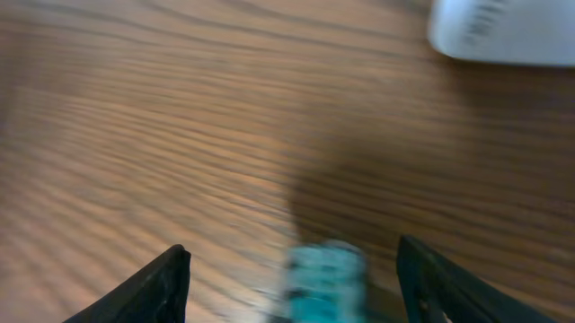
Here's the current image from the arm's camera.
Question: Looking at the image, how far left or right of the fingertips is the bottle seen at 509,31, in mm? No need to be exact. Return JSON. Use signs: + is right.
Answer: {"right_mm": 98}

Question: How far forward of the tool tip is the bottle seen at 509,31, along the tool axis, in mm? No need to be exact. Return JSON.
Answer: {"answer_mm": 67}

